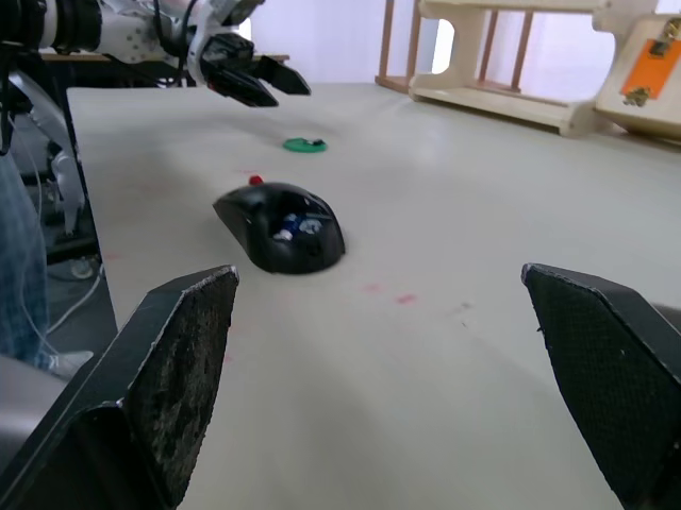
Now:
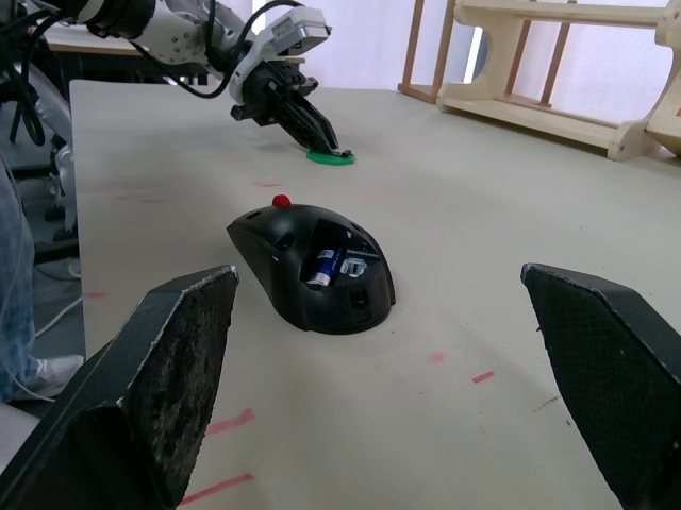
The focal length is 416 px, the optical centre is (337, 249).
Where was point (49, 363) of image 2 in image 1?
[61, 359]
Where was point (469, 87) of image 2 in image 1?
[438, 77]
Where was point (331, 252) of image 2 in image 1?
[293, 216]
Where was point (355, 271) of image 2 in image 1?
[312, 229]
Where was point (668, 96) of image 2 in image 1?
[613, 76]
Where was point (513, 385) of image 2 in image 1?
[429, 304]
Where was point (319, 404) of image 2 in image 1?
[280, 318]
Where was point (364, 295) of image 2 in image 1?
[318, 246]
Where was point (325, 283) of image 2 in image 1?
[287, 238]
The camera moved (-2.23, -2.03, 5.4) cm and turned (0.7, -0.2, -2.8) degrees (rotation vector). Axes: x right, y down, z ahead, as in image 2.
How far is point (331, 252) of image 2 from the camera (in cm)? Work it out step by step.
In image 1: (293, 216)
Lens distortion: small
Corrected for the turn = (293, 216) rotated by (-0.7, 0.2, 2.8) degrees = (296, 219)
Disparity in x = 296 - 331 = -35 px
Pixels from centre = 296 - 337 = -41 px
Depth = (focal length × move right - pixels from centre × move ahead) / disparity = (416 × (-2.23) - (-41) × 5.4) / (-35) = (-927.68 - (-221.4)) / (-35) = -706.28 / (-35) = 20.2 cm
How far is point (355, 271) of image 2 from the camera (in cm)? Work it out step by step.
In image 1: (312, 229)
Lens distortion: small
Corrected for the turn = (312, 229) rotated by (-0.7, 0.2, 2.8) degrees = (314, 233)
Disparity in x = 314 - 355 = -41 px
Pixels from centre = 314 - 337 = -23 px
Depth = (focal length × move right - pixels from centre × move ahead) / disparity = (416 × (-2.23) - (-23) × 5.4) / (-41) = (-927.68 - (-124.2)) / (-41) = -803.48 / (-41) = 19.6 cm
